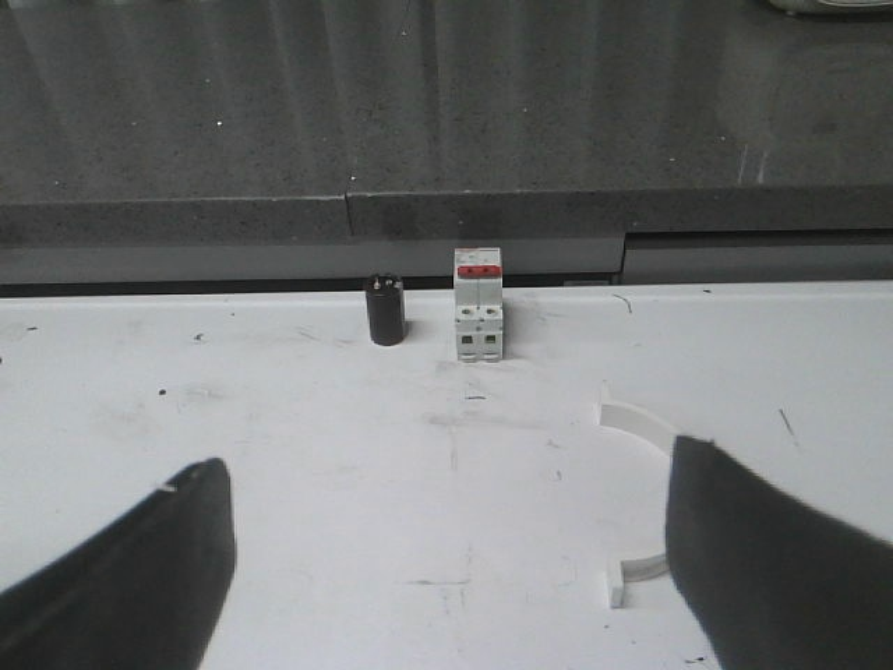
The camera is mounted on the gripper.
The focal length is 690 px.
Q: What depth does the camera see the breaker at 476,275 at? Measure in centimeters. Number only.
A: 49.2
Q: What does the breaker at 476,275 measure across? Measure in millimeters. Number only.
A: 34
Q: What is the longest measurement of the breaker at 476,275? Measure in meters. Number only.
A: 0.083
